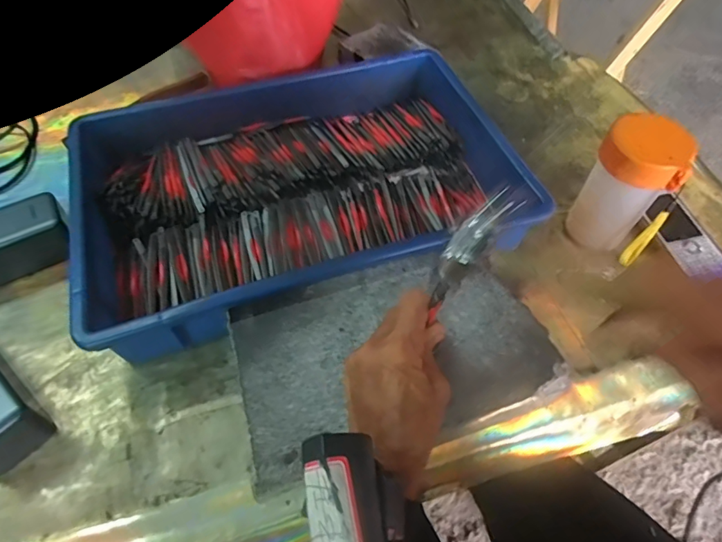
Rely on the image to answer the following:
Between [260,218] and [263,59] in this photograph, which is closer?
[260,218]

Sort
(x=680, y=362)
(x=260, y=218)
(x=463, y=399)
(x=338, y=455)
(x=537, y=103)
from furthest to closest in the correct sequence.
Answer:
(x=537, y=103)
(x=260, y=218)
(x=463, y=399)
(x=338, y=455)
(x=680, y=362)

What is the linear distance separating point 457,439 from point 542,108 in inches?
17.94

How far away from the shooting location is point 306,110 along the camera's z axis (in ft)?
1.89

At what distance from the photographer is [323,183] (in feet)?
1.75

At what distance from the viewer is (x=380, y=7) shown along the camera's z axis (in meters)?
0.75

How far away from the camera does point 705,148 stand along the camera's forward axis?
1.46 metres

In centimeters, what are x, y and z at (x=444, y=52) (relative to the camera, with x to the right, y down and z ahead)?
(12.2, -32.1, 69.4)

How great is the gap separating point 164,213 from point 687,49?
1974mm

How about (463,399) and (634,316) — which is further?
(463,399)

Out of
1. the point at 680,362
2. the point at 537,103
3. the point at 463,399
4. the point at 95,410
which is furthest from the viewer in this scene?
the point at 537,103

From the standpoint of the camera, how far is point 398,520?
241 millimetres

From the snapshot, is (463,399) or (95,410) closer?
(463,399)

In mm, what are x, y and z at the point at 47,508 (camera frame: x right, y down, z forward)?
(-234, 177, 353)

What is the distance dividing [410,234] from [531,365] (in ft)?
0.58

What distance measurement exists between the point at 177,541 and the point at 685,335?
364mm

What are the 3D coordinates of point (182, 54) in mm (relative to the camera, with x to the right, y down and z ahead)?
(-259, -314, 688)

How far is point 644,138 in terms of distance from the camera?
1.322 feet

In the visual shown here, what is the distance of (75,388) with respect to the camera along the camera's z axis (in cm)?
40.8

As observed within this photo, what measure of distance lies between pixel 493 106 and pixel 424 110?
10.9 centimetres

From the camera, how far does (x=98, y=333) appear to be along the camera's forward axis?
359 mm

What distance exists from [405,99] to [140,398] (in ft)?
1.51

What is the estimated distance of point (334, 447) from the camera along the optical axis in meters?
0.24
